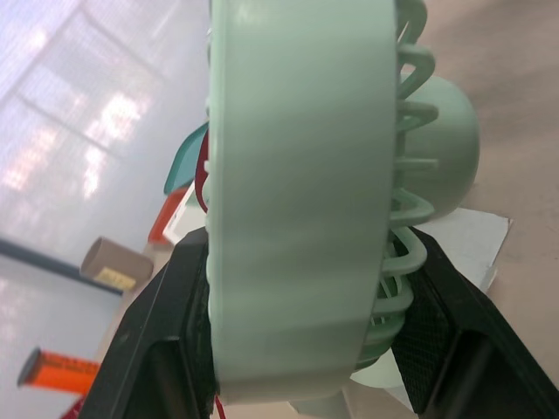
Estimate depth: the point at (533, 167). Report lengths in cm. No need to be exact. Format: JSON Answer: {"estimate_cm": 24}
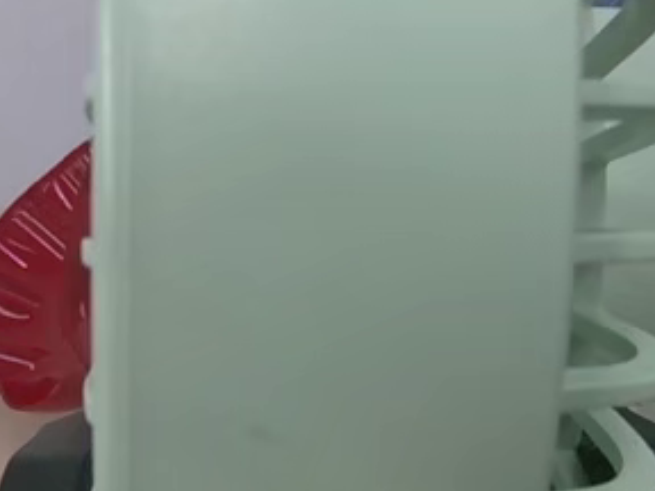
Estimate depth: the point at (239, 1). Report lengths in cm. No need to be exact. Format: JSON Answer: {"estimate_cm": 6}
